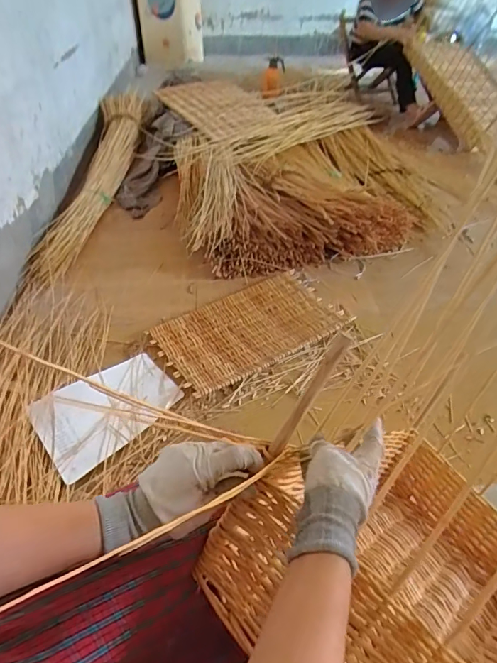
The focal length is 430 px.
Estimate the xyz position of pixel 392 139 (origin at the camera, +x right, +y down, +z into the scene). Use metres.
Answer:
(0.809, -1.080, 2.432)

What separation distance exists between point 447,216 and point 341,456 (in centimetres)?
162.0

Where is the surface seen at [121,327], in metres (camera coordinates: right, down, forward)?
(-0.395, -0.012, 1.348)

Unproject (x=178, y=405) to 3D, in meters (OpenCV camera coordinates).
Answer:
(-0.178, 0.189, 1.102)

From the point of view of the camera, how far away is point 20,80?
4.463 feet

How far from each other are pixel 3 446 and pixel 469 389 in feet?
3.715

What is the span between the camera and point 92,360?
120.8cm

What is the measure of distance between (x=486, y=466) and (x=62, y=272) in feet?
4.484

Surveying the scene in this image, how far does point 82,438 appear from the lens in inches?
39.65

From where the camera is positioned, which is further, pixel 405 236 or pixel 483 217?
pixel 483 217

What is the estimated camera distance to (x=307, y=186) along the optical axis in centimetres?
153.6

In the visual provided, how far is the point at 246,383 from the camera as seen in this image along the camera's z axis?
1.146 meters

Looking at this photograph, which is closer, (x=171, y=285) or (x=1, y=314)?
(x=1, y=314)

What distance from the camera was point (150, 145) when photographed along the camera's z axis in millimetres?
2066

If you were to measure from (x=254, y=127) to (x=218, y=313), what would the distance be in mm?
1118

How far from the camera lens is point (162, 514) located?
1.398ft

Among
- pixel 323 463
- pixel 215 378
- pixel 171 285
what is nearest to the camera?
pixel 323 463

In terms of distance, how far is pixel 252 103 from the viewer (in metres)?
2.259

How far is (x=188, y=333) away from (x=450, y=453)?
753 millimetres

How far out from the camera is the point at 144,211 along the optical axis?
1840mm

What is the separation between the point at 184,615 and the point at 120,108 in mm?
2512

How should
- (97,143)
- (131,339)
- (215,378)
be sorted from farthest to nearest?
(97,143), (131,339), (215,378)

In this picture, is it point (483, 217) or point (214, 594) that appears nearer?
point (214, 594)
